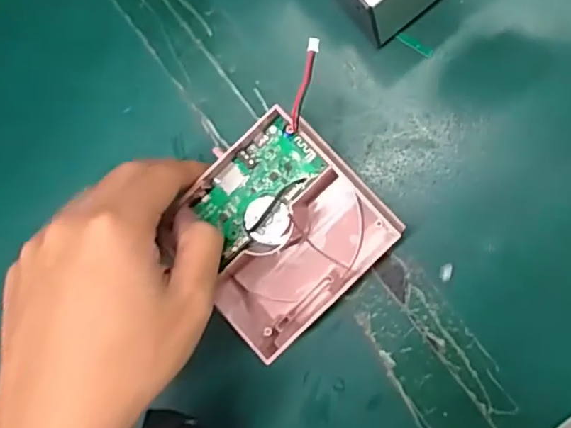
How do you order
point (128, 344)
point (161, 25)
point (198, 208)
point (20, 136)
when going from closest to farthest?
1. point (128, 344)
2. point (198, 208)
3. point (161, 25)
4. point (20, 136)

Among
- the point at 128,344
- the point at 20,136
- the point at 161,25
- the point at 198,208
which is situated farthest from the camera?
the point at 20,136

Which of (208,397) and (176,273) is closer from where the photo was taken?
(176,273)

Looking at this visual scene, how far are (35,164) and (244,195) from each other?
0.205m

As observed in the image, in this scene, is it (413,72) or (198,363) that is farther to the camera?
(198,363)

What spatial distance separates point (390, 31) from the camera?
322 millimetres

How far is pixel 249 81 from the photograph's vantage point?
0.356m

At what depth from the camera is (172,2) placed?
0.362 metres

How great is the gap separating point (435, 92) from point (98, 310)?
221 mm

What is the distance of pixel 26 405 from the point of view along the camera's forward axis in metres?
0.256

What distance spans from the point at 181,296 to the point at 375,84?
0.173 metres

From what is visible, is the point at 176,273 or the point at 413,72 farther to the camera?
the point at 413,72

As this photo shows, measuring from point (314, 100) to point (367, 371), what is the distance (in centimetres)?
17.1

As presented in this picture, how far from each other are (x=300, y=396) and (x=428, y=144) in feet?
0.579

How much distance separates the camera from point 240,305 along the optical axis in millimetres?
353

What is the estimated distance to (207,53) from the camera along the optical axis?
0.359 metres

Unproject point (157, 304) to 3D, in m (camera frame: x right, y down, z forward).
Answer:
(-0.055, 0.038, 0.264)

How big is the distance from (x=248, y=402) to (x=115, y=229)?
0.172 m

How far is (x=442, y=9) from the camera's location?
0.321 m

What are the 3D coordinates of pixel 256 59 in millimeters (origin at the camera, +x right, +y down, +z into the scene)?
(-19, -103, 355)

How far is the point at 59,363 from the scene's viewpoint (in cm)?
25.3

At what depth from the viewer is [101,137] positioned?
0.447 metres

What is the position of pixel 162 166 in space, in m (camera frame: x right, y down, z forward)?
(-0.062, -0.026, 0.293)
